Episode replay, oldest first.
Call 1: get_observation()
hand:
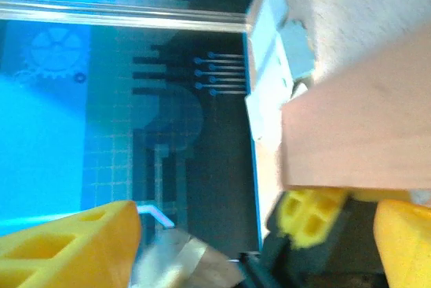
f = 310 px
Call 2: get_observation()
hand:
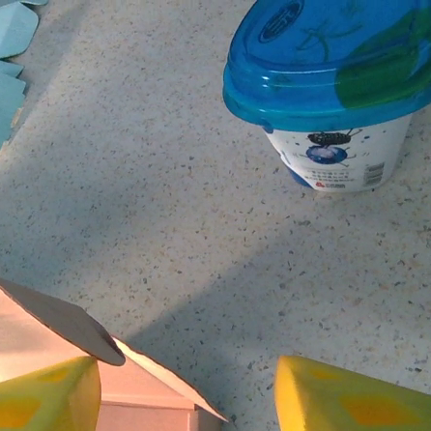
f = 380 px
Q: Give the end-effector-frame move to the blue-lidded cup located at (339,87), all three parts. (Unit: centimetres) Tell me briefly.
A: It's 6.4 centimeters right, 5.9 centimeters up and 9.9 centimeters forward.
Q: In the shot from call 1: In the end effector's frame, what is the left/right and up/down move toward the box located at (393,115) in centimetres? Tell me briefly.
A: 3.7 centimeters right and 3.2 centimeters up, then it's aligned.
